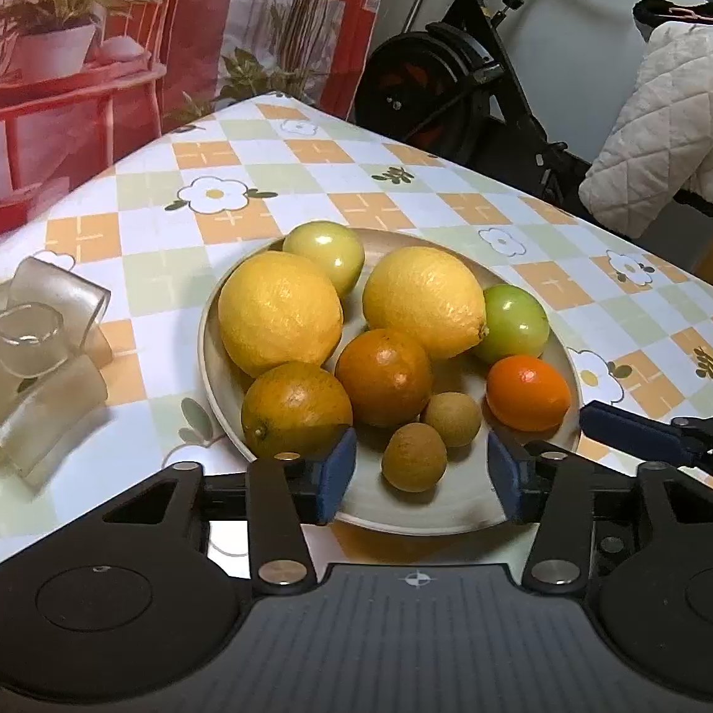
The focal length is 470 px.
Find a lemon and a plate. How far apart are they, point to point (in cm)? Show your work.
Lemon: pixel (279, 305), depth ~ 18.0 cm
Plate: pixel (462, 504), depth ~ 19.3 cm
Offset across the image ~ 11.4 cm
Depth offset = 19.3 - 18.0 = 1.3 cm
Total distance = sqrt(offset across the image**2 + depth offset**2) = sqrt(11.4**2 + 1.3**2) = 11.5 cm
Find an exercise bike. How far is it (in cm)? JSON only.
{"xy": [428, 87], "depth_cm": 116.1}
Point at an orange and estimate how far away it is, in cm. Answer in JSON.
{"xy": [527, 395], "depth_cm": 21.8}
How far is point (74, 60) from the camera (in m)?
0.494
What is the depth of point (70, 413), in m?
0.151
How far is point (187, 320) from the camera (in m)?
0.226
